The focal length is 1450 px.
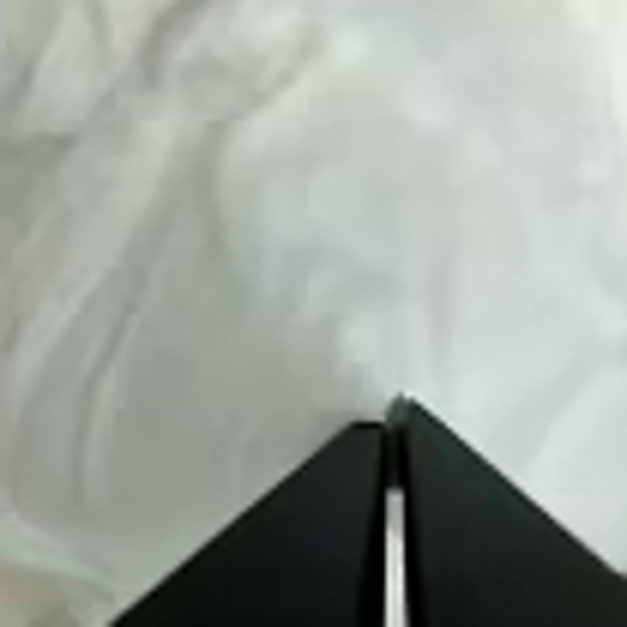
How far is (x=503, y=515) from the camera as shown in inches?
5.62

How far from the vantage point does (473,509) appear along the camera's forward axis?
14.5 centimetres

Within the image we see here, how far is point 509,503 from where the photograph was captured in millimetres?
145

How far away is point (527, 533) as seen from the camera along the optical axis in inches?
5.50
